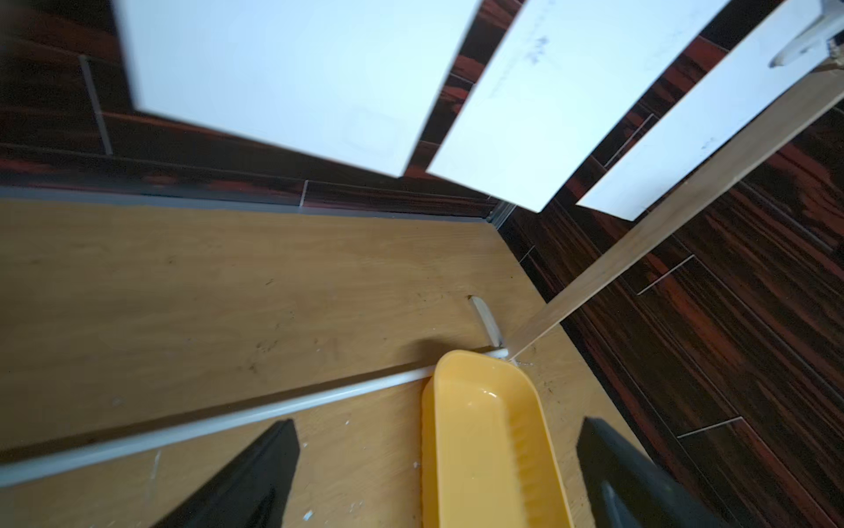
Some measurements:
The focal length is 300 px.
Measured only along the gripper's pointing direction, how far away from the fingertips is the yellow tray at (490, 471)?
approximately 16.2 cm

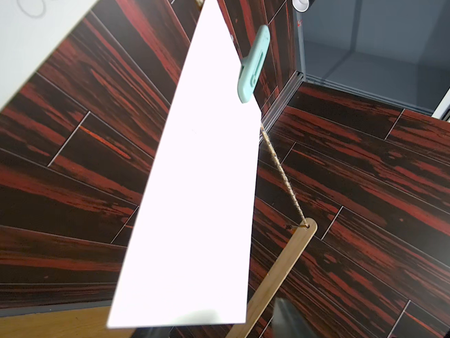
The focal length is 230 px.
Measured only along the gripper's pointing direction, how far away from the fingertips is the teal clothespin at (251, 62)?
approximately 11.8 cm

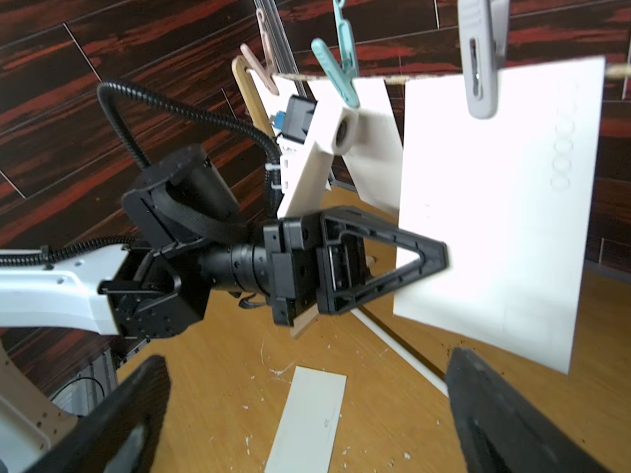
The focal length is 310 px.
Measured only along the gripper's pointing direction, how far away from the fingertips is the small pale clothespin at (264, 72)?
approximately 32.2 cm

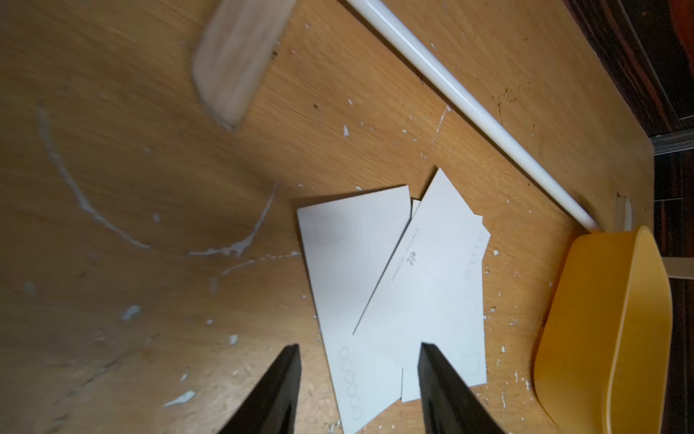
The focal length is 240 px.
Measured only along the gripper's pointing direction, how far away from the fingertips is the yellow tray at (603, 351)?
approximately 8.6 cm

